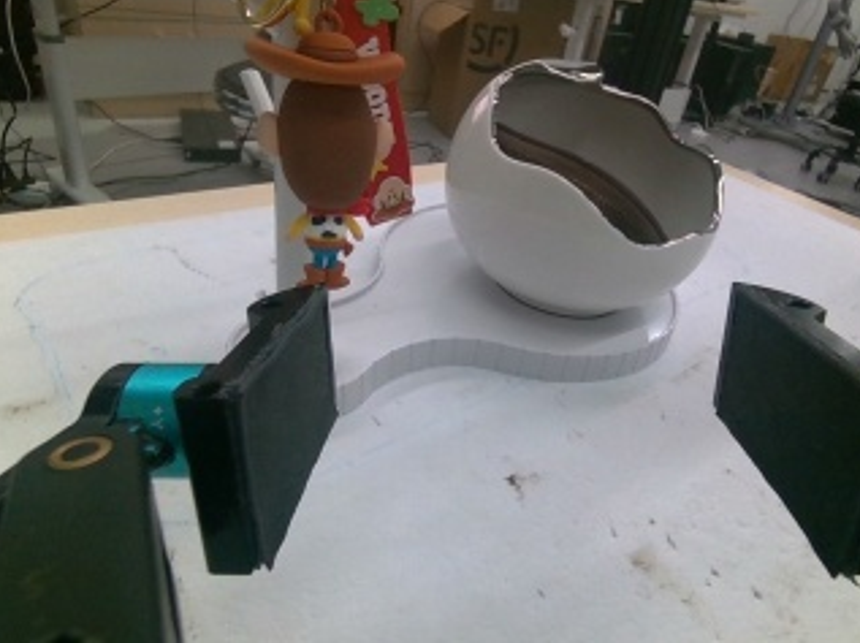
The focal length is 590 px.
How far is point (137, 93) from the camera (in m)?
1.557
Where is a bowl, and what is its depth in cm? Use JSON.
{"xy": [584, 212], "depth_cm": 23.4}
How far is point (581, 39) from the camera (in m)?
2.226
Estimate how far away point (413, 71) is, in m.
2.600
